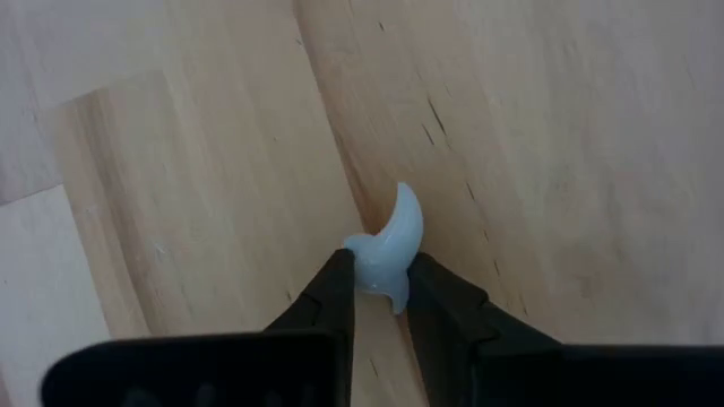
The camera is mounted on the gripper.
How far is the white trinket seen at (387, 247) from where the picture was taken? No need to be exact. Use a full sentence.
The distance between the lens and the white trinket seen at (387, 247) is 10 centimeters.
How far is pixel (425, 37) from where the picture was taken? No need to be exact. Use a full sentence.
The distance between the lens and pixel (425, 37) is 10 centimeters.
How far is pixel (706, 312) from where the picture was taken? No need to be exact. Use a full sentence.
The distance between the lens and pixel (706, 312) is 9 centimeters.
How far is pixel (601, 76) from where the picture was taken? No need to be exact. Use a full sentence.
The distance between the lens and pixel (601, 76) is 9 centimeters.
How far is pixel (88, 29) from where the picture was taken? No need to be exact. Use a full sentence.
The distance between the lens and pixel (88, 29) is 10 centimeters.
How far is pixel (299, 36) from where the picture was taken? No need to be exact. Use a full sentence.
The distance between the lens and pixel (299, 36) is 10 centimeters.
